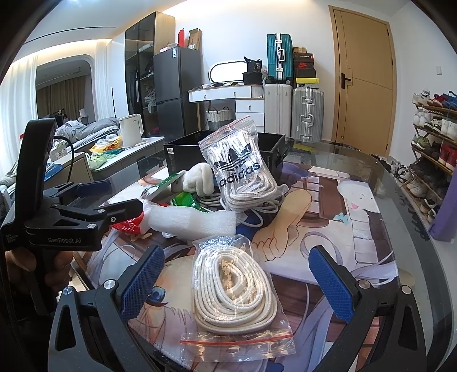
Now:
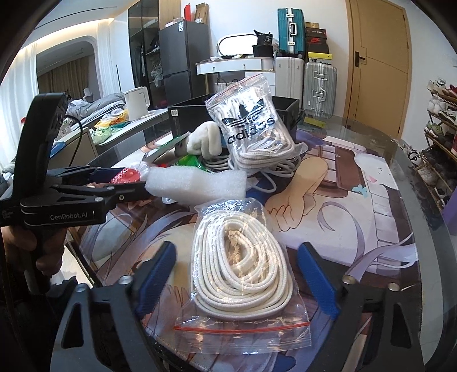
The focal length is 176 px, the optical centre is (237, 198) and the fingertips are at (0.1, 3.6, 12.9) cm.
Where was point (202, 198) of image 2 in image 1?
[199, 235]
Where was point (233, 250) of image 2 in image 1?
[226, 278]
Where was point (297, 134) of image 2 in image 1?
[284, 167]
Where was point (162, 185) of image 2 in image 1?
[163, 222]
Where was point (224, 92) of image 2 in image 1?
[216, 134]
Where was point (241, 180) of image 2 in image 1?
[232, 219]
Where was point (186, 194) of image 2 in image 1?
[185, 231]
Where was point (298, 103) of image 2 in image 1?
[284, 137]
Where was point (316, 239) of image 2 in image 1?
[298, 265]
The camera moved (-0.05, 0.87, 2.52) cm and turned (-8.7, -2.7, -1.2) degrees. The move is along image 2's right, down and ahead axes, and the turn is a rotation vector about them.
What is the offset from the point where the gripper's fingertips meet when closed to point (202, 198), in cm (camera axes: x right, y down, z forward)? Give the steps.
Match in image 1: (199, 235)
Lens distortion: small
Without the rotation = (199, 235) rotated by (8.7, 2.7, 1.2) degrees = (208, 207)
Disparity in y = 207 - 198 = 9 px, too small to triangulate
Depth by eye ≈ 13.8 cm
Right of the camera = (x - centre x) * depth / focal length = (202 - 237) * 13.8 / 176 = -2.7 cm
Down from the camera = (y - centre y) * depth / focal length = (198 - 198) * 13.8 / 176 = 0.0 cm
Offset = (right, down, depth) - fingertips = (-2.7, 0.0, 13.8) - (0.1, 3.6, 12.9) = (-2.8, -3.6, 0.9) cm
Would the fingertips close on that exact spot? no
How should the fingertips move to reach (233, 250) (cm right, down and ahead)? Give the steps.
Match in image 1: (226, 278)
Lens distortion: small
Without the rotation = (226, 278) rotated by (8.7, 2.7, 1.2) degrees = (233, 247)
Disparity in y = 247 - 250 = -3 px, too small to triangulate
Depth by eye ≈ 10.8 cm
Right of the camera = (x - centre x) * depth / focal length = (233 - 237) * 10.8 / 176 = -0.2 cm
Down from the camera = (y - centre y) * depth / focal length = (250 - 198) * 10.8 / 176 = 3.2 cm
Offset = (right, down, depth) - fingertips = (-0.2, 3.2, 10.8) - (0.1, 3.6, 12.9) = (-0.3, -0.4, -2.1) cm
Would the fingertips close on that exact spot? yes
